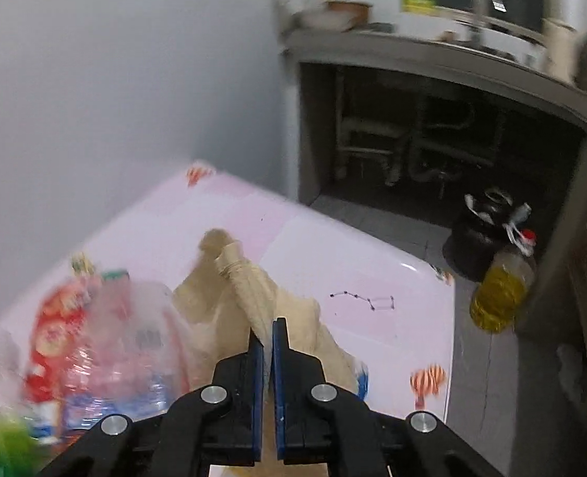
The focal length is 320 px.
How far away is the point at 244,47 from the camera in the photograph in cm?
79.1

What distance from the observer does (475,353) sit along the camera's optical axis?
2.809ft

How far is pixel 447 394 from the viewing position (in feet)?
0.941

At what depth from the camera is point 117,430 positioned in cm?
5.8

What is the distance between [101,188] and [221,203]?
23.1 cm

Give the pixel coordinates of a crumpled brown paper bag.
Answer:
(227, 306)

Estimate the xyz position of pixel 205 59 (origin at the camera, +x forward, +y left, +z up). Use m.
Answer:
(0.669, 0.199, 0.431)

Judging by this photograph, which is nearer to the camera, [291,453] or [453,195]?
[291,453]

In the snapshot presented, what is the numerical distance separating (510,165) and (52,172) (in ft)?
4.902

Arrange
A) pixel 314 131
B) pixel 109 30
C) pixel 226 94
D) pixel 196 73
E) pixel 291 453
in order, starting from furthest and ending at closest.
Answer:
pixel 314 131 → pixel 226 94 → pixel 196 73 → pixel 109 30 → pixel 291 453

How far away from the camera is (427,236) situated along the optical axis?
1.321 metres

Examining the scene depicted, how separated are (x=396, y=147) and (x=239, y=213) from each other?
3.675ft

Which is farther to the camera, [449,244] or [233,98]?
[449,244]

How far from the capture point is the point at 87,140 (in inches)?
18.03

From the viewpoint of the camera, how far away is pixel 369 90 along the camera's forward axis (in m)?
1.379

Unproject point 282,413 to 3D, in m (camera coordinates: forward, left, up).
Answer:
(0.075, 0.002, -0.045)

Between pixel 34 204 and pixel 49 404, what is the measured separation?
334 millimetres

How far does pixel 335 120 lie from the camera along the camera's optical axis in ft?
4.953
